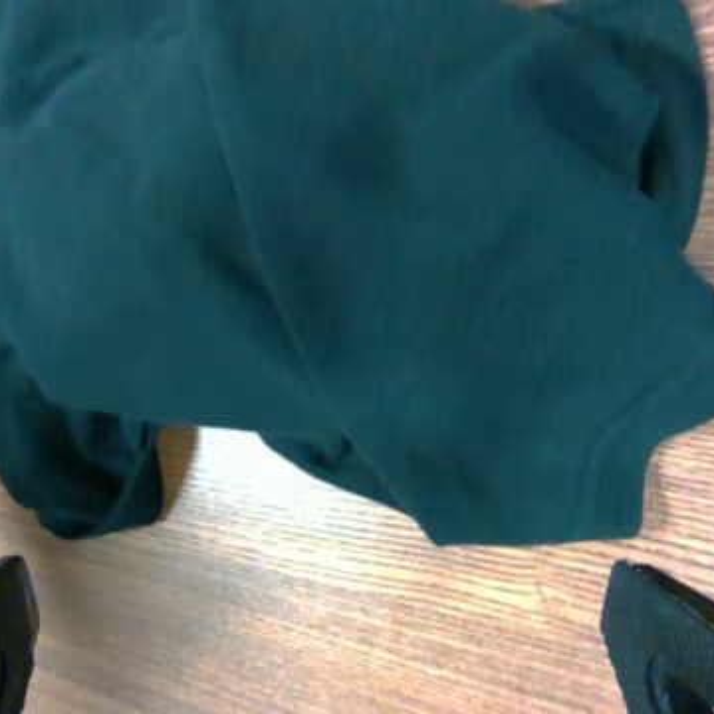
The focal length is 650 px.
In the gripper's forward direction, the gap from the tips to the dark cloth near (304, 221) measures 4.1 inches.
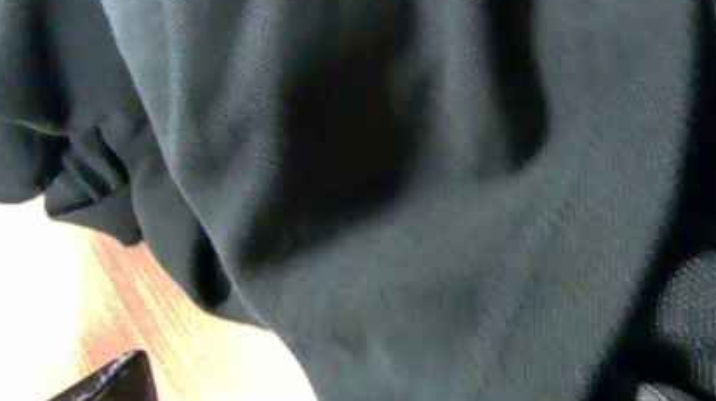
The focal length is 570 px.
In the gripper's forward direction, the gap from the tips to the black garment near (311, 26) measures 0.9 inches.
